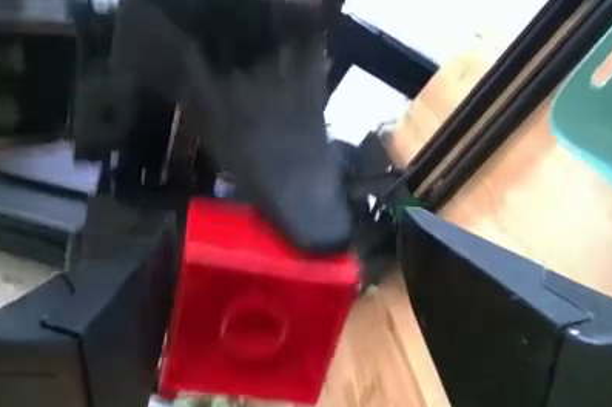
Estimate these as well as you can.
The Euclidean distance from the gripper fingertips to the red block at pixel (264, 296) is 0.8in.
